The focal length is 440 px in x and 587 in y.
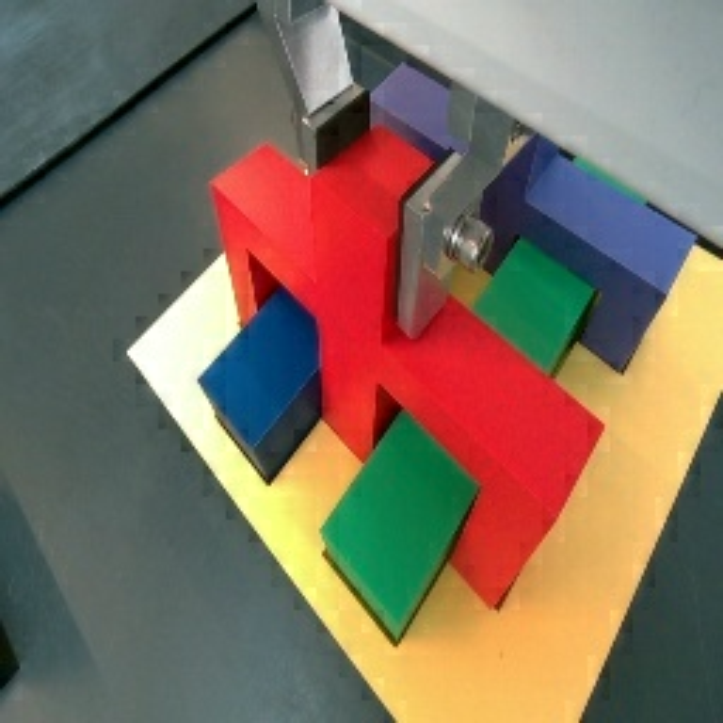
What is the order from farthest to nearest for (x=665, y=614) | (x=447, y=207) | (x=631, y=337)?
(x=665, y=614), (x=631, y=337), (x=447, y=207)

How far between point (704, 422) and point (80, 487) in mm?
325

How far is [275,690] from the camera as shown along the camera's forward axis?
211 mm

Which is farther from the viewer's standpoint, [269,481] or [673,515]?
[673,515]

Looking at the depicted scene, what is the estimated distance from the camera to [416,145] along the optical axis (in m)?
0.223

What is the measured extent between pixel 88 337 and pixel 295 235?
0.205 m

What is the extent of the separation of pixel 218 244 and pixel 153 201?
0.233 feet

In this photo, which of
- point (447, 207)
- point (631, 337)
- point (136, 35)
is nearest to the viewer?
point (447, 207)

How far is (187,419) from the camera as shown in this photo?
0.688ft

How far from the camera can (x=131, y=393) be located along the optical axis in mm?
282

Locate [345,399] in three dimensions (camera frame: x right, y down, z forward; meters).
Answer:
(-0.003, 0.012, 0.186)

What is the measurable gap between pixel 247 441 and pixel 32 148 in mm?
337

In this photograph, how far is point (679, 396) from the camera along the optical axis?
0.197 meters

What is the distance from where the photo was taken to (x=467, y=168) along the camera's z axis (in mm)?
117

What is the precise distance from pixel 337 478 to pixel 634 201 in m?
0.156

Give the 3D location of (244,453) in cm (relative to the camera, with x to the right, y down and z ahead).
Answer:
(-4.9, 3.1, 20.0)

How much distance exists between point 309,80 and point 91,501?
22.6cm

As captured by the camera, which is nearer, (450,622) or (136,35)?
(450,622)

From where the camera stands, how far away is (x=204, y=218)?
339mm

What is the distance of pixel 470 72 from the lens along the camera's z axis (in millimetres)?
74

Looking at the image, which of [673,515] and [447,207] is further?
[673,515]

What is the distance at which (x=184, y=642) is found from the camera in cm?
22.2

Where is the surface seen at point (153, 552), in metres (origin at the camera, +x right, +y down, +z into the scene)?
(-0.110, 0.079, 0.241)
